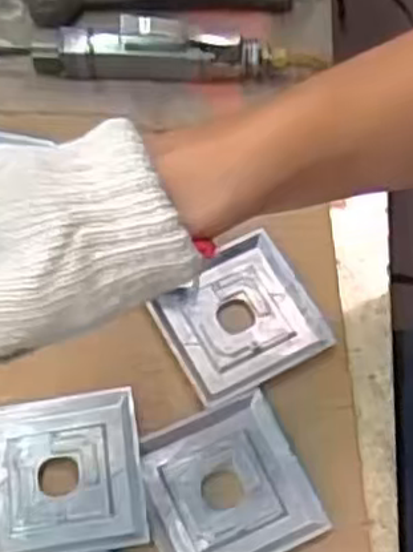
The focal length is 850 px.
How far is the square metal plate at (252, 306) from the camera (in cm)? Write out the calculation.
Opposite edges: (173, 355), (300, 280)
Real size ≈ 8.9 cm
Size in pixels = sqrt((300 - 173)^2 + (355 - 280)^2) = 147 px
Distance from the camera = focal length * real size / size in pixels = 850 * 8.9 / 147 = 51.5 cm
